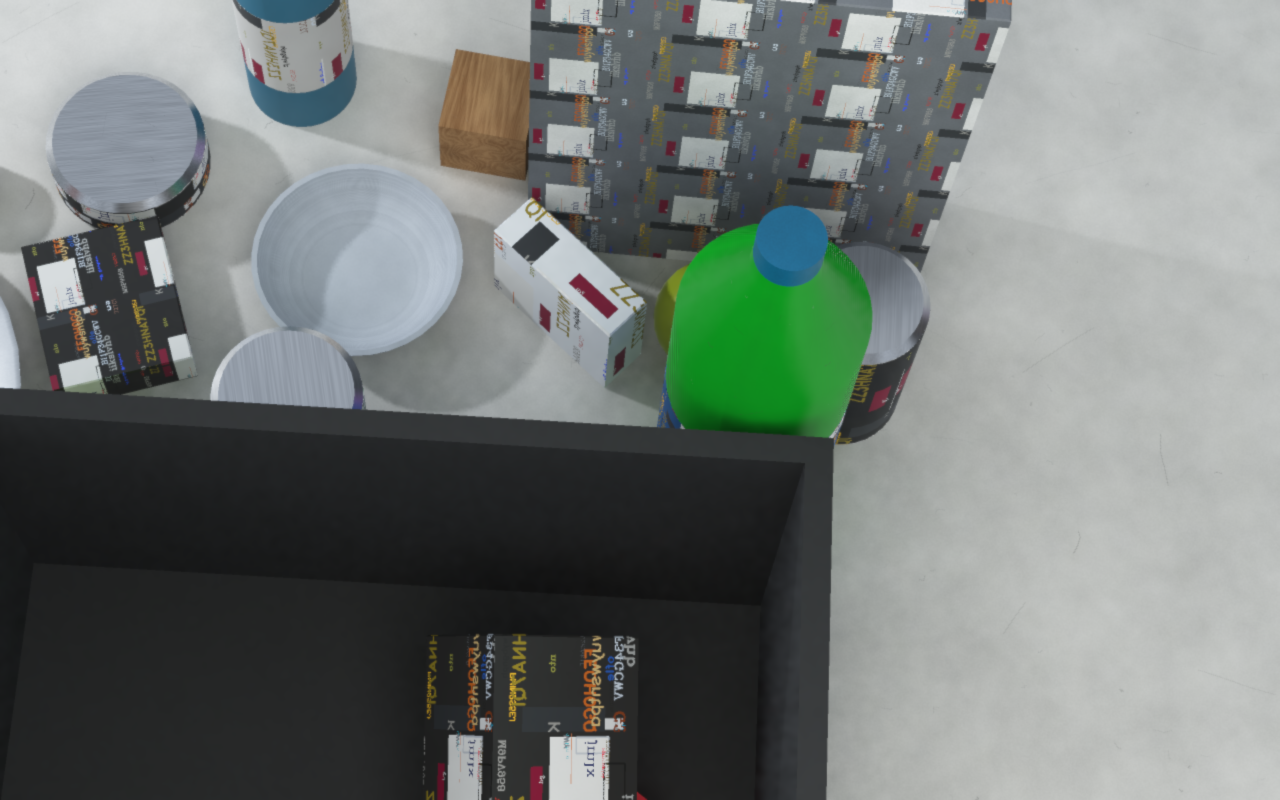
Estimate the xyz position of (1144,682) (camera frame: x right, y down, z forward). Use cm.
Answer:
(26.1, 14.6, 133.6)

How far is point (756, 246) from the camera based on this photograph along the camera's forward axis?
1.076 meters

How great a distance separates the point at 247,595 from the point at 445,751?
17.8cm

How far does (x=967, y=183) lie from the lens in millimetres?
1436

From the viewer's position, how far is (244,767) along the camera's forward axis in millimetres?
1295

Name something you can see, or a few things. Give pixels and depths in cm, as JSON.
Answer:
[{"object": "bowl", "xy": [358, 257], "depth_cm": 139.8}, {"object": "cube", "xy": [486, 115], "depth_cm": 138.4}]

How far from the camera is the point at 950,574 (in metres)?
1.352

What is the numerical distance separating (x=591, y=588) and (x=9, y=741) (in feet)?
0.990

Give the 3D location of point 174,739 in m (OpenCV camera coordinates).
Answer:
(-0.234, 0.171, 1.298)

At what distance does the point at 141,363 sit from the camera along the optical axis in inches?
52.97

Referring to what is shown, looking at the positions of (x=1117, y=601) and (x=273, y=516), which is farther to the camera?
(x=1117, y=601)

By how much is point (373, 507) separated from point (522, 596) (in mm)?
140

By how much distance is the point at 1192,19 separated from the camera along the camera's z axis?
1481 mm

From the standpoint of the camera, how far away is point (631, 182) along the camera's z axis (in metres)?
1.326

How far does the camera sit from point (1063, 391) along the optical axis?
1393 mm

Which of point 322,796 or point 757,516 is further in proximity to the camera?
point 322,796

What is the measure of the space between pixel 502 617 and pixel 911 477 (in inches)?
9.05

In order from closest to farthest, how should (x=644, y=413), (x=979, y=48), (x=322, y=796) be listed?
(x=979, y=48)
(x=322, y=796)
(x=644, y=413)
